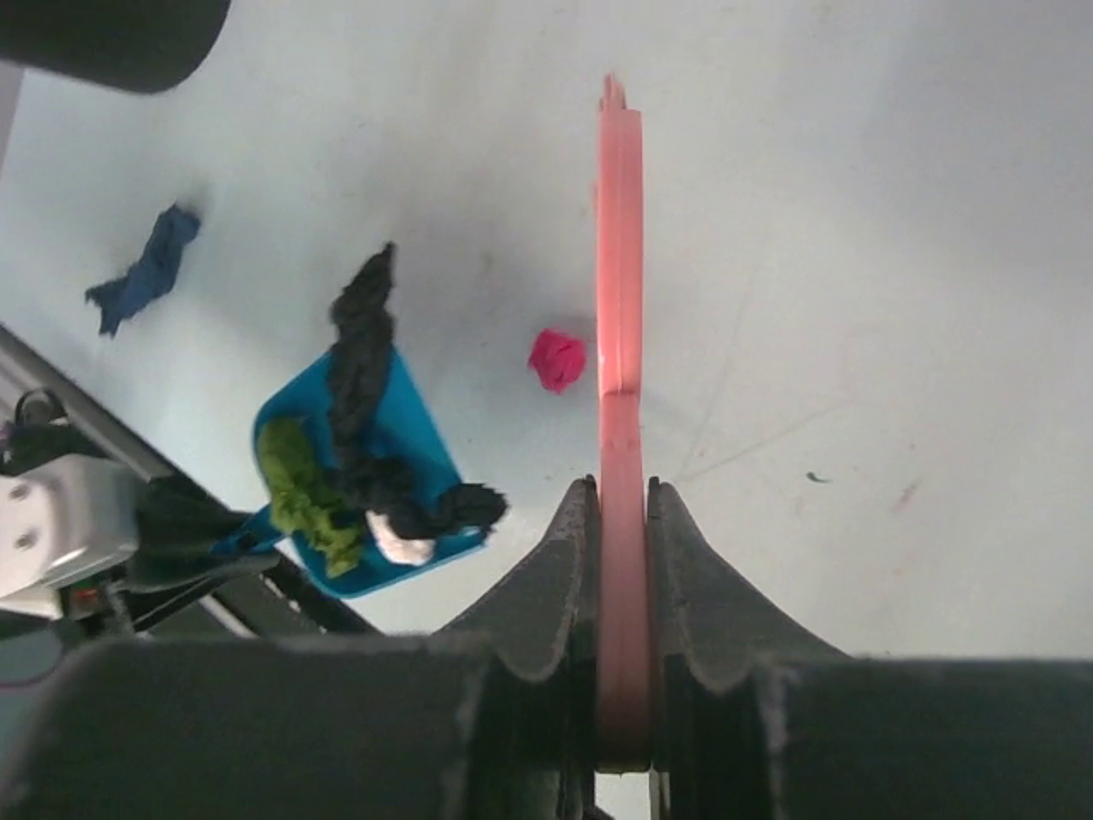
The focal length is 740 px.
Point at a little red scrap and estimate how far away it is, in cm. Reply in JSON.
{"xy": [555, 361], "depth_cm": 44.0}
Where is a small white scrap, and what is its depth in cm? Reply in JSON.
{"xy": [407, 545], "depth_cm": 36.1}
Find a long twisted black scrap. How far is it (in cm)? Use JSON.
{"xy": [364, 368], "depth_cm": 35.5}
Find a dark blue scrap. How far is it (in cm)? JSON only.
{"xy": [146, 270], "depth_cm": 55.4}
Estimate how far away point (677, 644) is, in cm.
7.3
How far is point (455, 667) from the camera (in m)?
0.034
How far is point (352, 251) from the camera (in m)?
0.503
